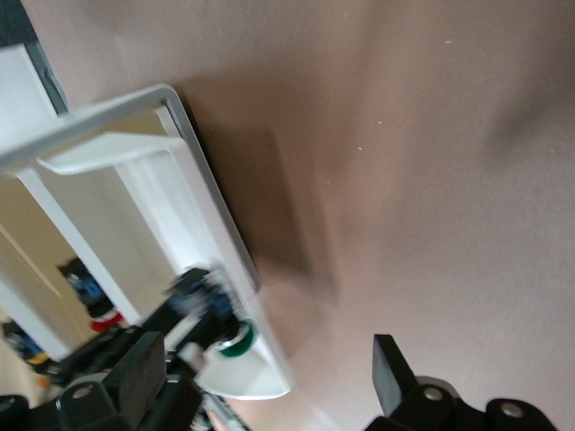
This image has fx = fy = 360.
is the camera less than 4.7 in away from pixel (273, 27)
no
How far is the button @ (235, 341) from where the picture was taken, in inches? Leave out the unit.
11.0
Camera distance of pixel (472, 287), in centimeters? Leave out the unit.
22.7
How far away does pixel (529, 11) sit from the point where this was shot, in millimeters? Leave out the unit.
138
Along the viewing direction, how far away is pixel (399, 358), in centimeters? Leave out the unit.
12.7
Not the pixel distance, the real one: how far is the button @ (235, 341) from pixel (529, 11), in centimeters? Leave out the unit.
26.6
